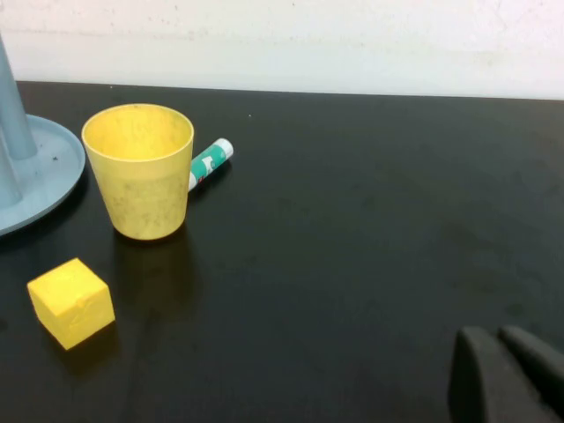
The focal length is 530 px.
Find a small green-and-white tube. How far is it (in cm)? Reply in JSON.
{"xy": [210, 162], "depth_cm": 46.9}
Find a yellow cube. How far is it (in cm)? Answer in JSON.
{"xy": [71, 302], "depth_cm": 31.5}
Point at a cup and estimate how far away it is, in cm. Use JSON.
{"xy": [139, 170], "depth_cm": 35.5}
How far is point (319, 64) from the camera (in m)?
0.615
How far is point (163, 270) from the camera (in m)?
0.385
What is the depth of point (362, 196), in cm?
47.2
